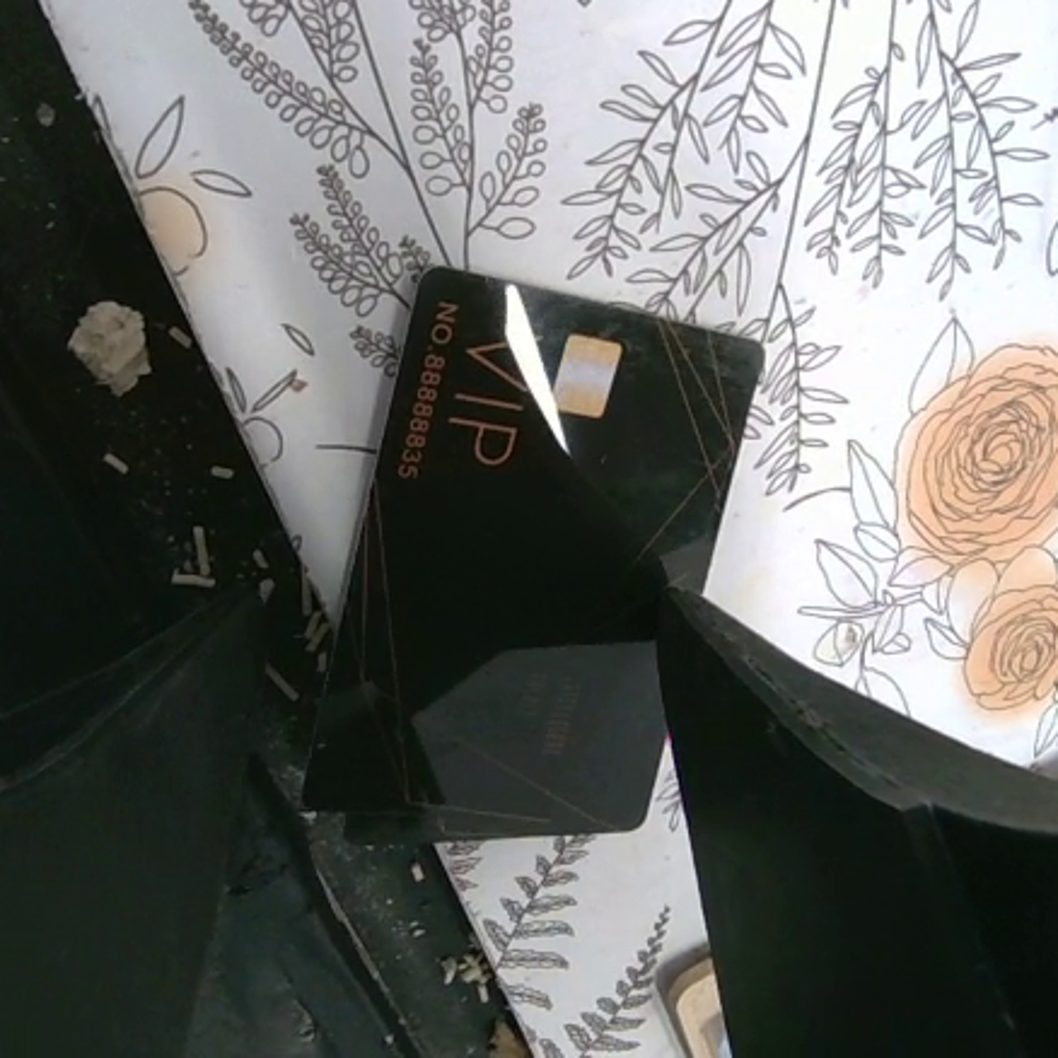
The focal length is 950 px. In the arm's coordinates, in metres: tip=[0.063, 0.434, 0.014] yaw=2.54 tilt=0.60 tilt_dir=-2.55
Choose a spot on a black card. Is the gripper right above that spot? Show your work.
Black card: pixel (554, 464)
Spot straight below the gripper: (458, 613)
Error right in the image ≈ 0.013 m
Error up in the image ≈ 0.025 m
Image right, in the arm's axes = (cos(yaw), sin(yaw)) = (cos(2.54), sin(2.54)) = (-0.824, 0.566)
Image up, in the arm's axes = (-sin(yaw), cos(yaw)) = (-0.566, -0.824)
Move = error right * image right + error up * image up = 0.013 * (-0.824, 0.566) + 0.025 * (-0.566, -0.824) = (-0.025, -0.013) m
New position = tip + move = (0.063, 0.434) + (-0.025, -0.013) = (0.038, 0.421) m
Length of the move = sqrt((-0.025)^2 + (-0.013)^2) = 0.028 m
Lined up (within 0.02 m)? 0.028 >= 0.02, so no
